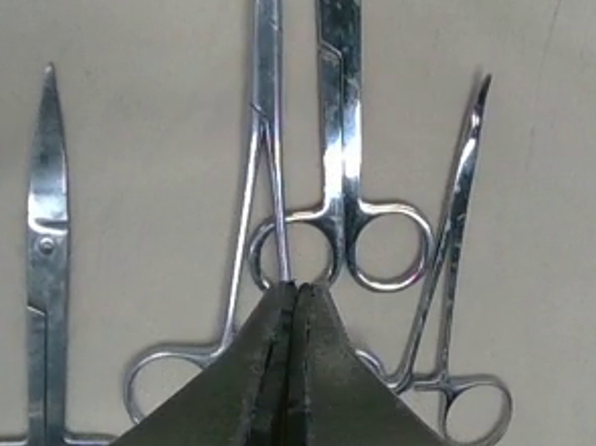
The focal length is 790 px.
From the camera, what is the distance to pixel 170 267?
0.217m

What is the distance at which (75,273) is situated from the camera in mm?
214

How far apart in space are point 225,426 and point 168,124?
0.129 m

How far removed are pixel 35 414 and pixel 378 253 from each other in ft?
0.349

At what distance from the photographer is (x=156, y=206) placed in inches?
8.27

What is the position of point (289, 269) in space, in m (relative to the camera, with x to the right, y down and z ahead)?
(-0.002, 0.013, 0.223)

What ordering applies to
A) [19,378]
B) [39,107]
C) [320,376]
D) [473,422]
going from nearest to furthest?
[320,376] < [39,107] < [19,378] < [473,422]

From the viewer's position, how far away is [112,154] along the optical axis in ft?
0.665

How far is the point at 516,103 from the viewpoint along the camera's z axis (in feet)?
0.701

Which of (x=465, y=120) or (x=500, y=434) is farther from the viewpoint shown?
(x=500, y=434)

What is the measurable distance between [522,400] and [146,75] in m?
0.156

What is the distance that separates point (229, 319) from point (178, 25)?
83 mm

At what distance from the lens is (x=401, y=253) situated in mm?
227

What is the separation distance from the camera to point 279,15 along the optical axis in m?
0.195

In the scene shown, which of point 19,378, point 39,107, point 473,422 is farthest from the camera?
point 473,422

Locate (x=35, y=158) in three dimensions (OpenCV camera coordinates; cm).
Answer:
(-6.5, -1.6, 20.0)

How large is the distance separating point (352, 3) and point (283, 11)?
0.018 m

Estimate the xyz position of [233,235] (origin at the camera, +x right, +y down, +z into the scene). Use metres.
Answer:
(-0.017, 0.003, 0.217)

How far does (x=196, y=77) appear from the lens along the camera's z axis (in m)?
0.198

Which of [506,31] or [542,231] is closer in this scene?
[506,31]

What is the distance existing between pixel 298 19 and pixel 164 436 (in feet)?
0.446

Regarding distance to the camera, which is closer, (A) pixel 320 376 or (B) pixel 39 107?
(A) pixel 320 376

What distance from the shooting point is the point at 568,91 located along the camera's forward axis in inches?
8.45
